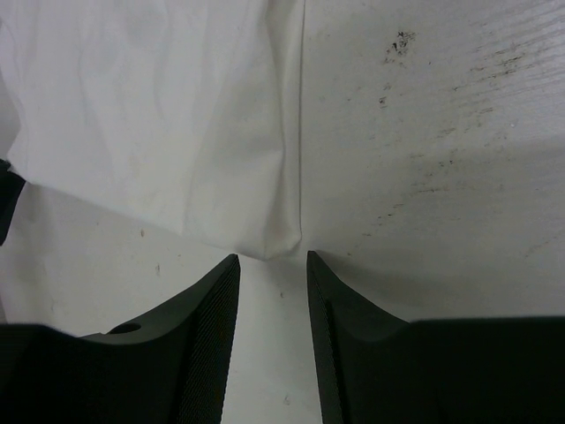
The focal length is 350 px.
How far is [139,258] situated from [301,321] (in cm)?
14.4

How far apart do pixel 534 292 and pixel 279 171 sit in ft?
0.335

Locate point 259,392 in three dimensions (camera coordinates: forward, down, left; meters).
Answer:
(0.198, 0.102, 0.014)

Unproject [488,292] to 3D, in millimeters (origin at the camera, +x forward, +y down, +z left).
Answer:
(112, 25, -66)

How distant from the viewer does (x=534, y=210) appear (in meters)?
0.099

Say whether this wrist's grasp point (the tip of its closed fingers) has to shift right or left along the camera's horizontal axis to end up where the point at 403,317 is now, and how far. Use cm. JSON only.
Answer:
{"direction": "right", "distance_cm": 5.1}

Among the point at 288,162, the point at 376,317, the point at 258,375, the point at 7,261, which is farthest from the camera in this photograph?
the point at 7,261

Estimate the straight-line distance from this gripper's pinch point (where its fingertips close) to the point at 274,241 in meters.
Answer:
0.016

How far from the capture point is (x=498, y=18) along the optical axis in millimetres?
95

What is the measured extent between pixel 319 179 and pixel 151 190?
126mm

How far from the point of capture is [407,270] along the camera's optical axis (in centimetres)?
12.7

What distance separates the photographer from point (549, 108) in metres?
0.093

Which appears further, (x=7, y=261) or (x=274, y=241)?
(x=7, y=261)

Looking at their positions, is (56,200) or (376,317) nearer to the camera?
(376,317)

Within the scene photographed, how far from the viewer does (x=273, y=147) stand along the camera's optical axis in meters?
0.154

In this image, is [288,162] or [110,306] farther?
[110,306]

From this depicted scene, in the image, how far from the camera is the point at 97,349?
0.143 ft

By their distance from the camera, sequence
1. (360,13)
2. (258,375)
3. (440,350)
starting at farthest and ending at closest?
(258,375)
(360,13)
(440,350)

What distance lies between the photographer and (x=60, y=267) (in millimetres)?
367

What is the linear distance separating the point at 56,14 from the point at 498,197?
0.314m

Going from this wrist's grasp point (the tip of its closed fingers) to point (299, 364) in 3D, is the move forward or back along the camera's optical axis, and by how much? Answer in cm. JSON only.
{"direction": "forward", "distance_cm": 2.3}

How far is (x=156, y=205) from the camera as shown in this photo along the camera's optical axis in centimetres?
22.1

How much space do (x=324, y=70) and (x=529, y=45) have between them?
6.4 cm

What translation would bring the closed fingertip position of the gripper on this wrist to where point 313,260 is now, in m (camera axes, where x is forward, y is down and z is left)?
(-0.014, -0.002, -0.017)

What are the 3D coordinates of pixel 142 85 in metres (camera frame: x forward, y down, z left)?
(0.205, -0.077, 0.084)

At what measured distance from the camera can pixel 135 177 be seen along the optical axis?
229 millimetres

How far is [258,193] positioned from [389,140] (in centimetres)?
6.6
